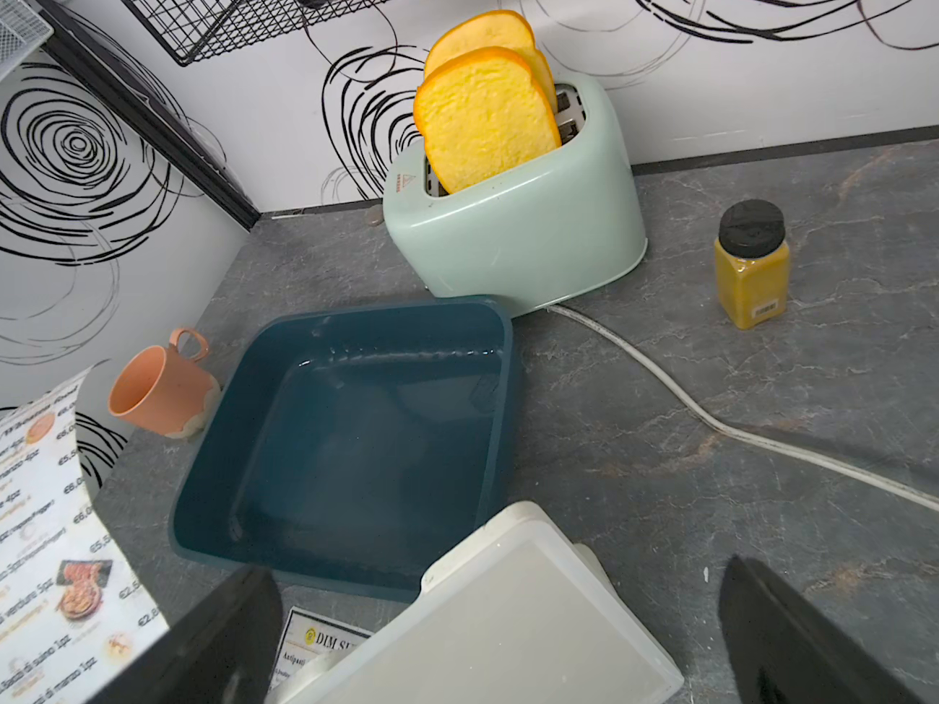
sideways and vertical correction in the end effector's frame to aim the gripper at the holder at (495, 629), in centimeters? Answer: 0.3 centimeters to the left; 13.8 centimeters down
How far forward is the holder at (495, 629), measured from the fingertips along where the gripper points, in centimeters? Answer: 7.7 centimeters
